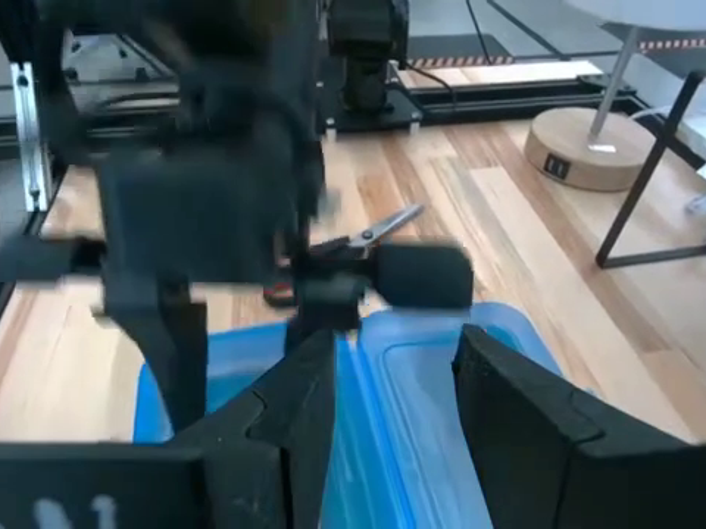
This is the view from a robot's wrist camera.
[request] Who's closer to the camera, point (283, 162) or point (439, 97)?
[reply] point (283, 162)
[request] What's the z-distance of point (196, 398) from the camera? (Unit: inches)
[reply] 8.0 inches
[request] Camera-wise, point (565, 322) or point (556, 423), which is closer?
[reply] point (556, 423)
[request] distance from camera to point (405, 332)? (Unit: inches)
[reply] 14.4 inches
